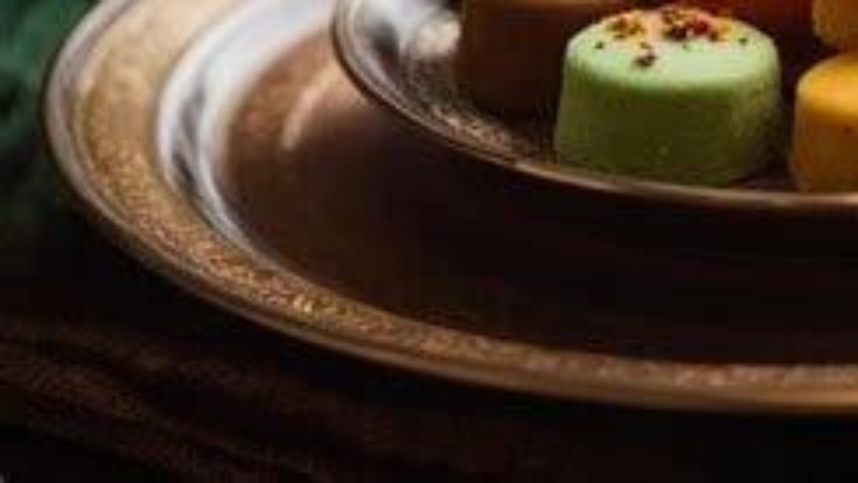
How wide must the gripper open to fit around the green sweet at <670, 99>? 1.9 inches
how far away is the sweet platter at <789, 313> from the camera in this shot 33.0 inches
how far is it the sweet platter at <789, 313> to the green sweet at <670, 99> 2.1 inches
